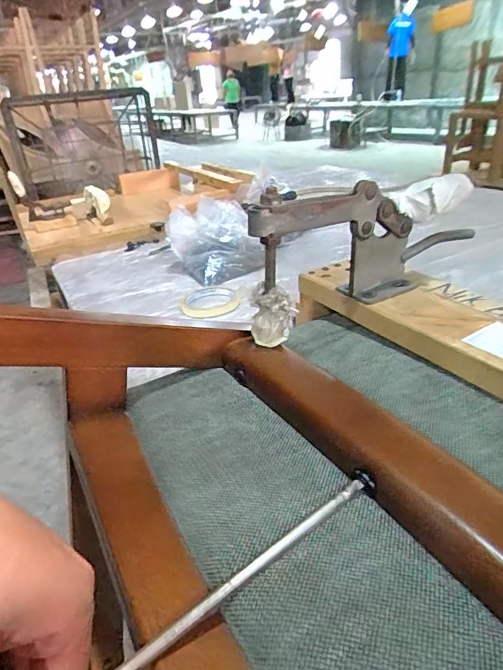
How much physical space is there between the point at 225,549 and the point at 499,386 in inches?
8.84

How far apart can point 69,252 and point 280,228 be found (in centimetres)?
78.4

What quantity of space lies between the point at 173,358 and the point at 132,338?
0.043 m

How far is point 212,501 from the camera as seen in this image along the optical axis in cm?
26.1

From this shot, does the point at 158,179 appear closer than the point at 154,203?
No

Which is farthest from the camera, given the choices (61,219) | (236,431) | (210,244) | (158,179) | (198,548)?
(158,179)

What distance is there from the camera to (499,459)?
27.2 cm

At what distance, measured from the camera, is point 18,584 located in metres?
0.162

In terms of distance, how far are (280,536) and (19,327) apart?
225mm

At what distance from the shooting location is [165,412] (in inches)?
13.82

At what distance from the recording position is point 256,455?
29.1 cm

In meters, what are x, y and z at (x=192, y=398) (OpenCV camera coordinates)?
(-0.049, 0.053, 0.364)

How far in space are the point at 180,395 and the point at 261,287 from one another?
116 millimetres

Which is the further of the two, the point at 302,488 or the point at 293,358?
the point at 293,358

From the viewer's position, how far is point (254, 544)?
233 mm

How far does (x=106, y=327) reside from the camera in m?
0.335

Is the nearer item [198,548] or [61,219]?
[198,548]

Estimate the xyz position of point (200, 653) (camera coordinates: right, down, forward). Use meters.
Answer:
(-0.023, 0.147, 0.200)

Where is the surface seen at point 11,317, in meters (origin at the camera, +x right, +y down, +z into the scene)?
(-0.167, -0.012, 0.302)

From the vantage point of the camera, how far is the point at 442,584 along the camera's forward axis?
0.682 feet

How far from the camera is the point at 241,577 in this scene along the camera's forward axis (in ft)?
0.711

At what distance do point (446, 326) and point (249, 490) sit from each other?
0.226m

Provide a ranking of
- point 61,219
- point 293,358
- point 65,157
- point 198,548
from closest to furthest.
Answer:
1. point 198,548
2. point 293,358
3. point 61,219
4. point 65,157
